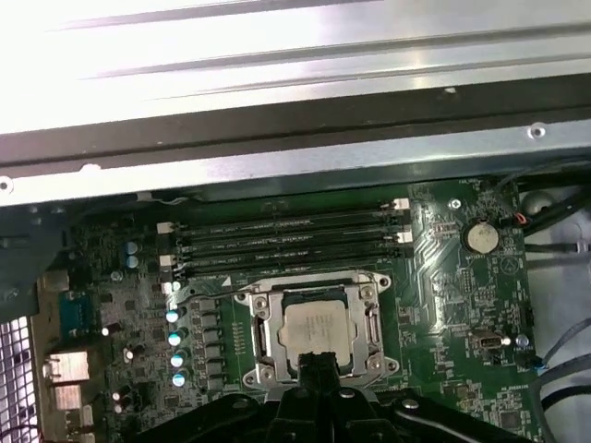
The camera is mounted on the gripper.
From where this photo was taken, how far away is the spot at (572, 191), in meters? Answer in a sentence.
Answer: The spot at (572, 191) has a depth from the camera of 0.255 meters.
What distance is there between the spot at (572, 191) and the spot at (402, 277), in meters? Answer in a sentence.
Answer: The 3D distance between the spot at (572, 191) and the spot at (402, 277) comes to 0.138 meters.
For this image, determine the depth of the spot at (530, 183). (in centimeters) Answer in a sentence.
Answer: The distance from the camera to the spot at (530, 183) is 25.7 centimeters.
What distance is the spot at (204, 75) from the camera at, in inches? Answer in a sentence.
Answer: Measured from the camera, the spot at (204, 75) is 10.5 inches away.
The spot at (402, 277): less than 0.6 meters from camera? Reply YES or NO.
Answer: YES
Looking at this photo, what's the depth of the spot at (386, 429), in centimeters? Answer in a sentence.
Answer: In this image, the depth of the spot at (386, 429) is roughly 9.1 centimeters.
